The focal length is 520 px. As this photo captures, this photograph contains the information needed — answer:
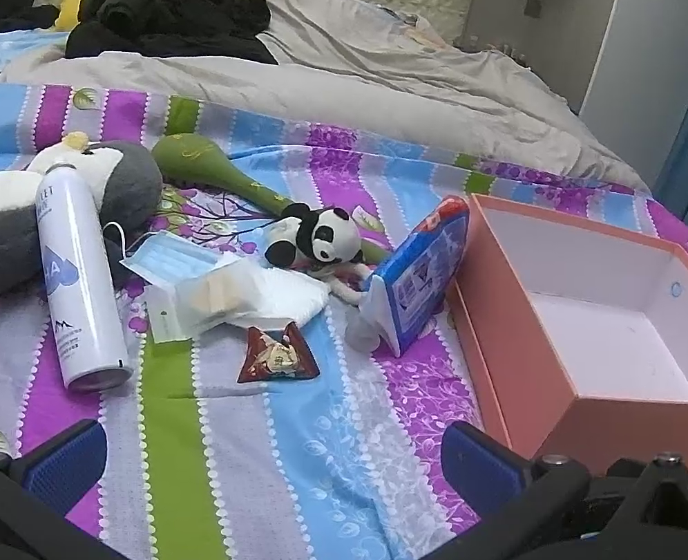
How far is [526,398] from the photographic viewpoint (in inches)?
14.85

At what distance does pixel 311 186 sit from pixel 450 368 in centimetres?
34.7

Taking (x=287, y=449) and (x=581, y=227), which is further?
(x=581, y=227)

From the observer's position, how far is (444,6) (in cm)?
193.1

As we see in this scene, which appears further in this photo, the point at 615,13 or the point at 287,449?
the point at 615,13

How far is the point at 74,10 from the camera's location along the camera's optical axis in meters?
1.40

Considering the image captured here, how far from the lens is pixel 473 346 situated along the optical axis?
0.49 meters

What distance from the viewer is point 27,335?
40.3 cm

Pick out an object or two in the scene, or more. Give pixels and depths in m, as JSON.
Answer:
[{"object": "grey duvet", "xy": [380, 72], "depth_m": 1.092}]

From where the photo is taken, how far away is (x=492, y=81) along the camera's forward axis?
1.27m

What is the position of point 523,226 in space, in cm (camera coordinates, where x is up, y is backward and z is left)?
(6.4, -58.2, -21.2)

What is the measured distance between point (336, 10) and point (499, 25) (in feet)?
4.19

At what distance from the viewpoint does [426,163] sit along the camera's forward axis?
0.79 m

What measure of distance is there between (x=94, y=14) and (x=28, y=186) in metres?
0.80

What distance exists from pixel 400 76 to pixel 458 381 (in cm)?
83.2

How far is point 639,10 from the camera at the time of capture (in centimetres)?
167.8

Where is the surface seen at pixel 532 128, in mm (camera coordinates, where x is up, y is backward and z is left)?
(324, -1025, -410)

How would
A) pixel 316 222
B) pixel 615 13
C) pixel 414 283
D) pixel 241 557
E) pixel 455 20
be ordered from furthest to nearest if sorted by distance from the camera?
1. pixel 455 20
2. pixel 615 13
3. pixel 316 222
4. pixel 414 283
5. pixel 241 557
